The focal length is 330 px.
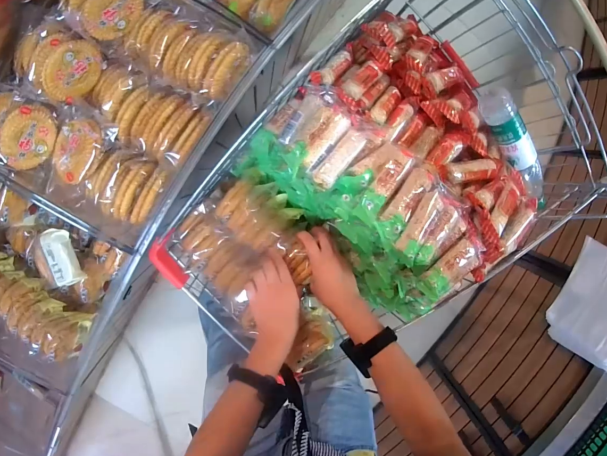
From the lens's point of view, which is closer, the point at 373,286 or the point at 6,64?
the point at 6,64

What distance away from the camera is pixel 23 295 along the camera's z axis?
38.6cm

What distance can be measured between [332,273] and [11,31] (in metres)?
0.559

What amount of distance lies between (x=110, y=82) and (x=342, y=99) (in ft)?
1.038

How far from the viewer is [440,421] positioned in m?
0.313

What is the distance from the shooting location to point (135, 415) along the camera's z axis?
1.297m

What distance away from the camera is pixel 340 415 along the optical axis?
0.497 metres

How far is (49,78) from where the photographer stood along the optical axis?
271mm

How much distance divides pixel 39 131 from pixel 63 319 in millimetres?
302

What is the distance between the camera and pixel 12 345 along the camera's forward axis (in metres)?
0.373

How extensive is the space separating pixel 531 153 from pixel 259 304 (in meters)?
0.512

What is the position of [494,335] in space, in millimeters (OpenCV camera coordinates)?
(798, 403, 1123)

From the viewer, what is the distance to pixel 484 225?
41.1 cm

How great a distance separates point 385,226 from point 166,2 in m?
0.403

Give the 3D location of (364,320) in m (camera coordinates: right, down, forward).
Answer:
(0.087, 0.124, 0.433)

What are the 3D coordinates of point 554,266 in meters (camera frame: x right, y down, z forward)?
(1.081, 0.123, 1.081)

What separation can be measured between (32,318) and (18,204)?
7.36 inches

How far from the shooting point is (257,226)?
50.6 cm

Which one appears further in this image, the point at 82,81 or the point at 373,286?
the point at 373,286

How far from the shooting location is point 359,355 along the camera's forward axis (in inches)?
16.58
